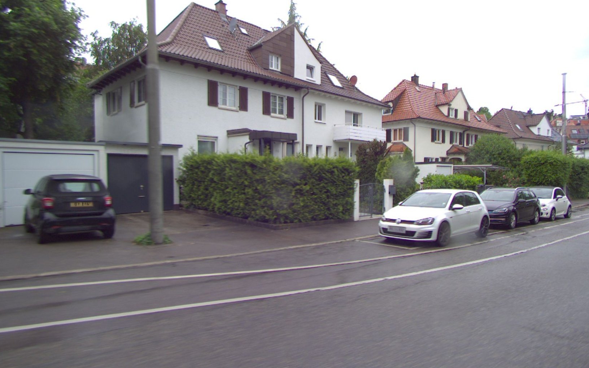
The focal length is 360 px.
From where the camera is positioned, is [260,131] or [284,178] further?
[260,131]

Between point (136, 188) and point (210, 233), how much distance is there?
591cm

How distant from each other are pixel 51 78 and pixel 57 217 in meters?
11.0

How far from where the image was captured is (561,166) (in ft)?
90.7

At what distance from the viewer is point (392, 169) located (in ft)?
49.4

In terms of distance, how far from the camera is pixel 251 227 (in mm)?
10969

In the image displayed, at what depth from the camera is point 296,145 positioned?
23.0m

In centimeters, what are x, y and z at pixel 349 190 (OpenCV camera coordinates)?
(205, 22, 1333)

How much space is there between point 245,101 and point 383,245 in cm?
1330

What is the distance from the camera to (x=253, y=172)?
38.8 feet

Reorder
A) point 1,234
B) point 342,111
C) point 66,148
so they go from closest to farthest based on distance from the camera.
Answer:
point 1,234, point 66,148, point 342,111

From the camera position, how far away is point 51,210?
826 centimetres

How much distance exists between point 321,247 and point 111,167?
8.33 meters

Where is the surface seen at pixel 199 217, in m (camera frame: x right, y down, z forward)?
(-3.41, 1.16, 12.76)

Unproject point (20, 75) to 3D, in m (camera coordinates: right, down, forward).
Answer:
(-11.78, -4.50, 15.27)

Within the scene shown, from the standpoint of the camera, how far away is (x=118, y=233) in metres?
9.15

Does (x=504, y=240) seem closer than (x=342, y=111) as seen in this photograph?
Yes

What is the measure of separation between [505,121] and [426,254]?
5223 centimetres

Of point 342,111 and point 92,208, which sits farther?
point 342,111

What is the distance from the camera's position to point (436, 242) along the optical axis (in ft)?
30.3

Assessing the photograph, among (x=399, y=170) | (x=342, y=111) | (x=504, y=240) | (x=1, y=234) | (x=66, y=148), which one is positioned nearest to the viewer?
(x=1, y=234)

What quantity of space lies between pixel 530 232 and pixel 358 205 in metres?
7.01

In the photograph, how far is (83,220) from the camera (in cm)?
863
